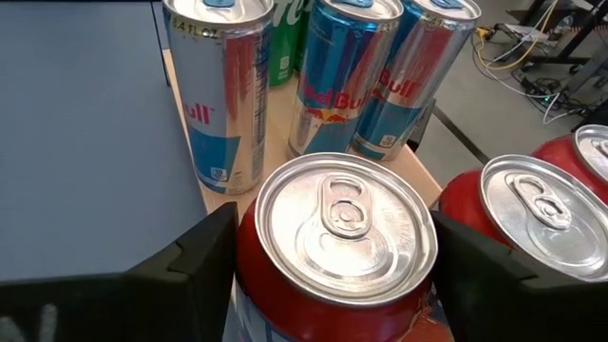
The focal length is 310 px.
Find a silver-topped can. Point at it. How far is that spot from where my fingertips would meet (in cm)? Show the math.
Where the fingertips would meet: at (338, 225), depth ≈ 10.9 cm
Silver-topped can: at (336, 238), depth ≈ 8.3 cm
Forward = object depth - fingertip depth = 8.3 - 10.9 = -2.6 cm
Right of the fingertips ≈ -0.3 cm
Down from the fingertips ≈ -0.1 cm
Total distance = sqrt(forward^2 + right^2 + down^2) = sqrt((-2.6)^2 + (-0.3)^2 + (-0.1)^2) = 2.6 cm
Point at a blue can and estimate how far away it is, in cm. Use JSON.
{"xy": [353, 25], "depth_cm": 15.7}
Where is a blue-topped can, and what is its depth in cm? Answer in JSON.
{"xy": [218, 28], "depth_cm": 12.9}
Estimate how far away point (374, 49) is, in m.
0.169
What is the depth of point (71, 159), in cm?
26.8
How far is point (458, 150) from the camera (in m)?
1.629
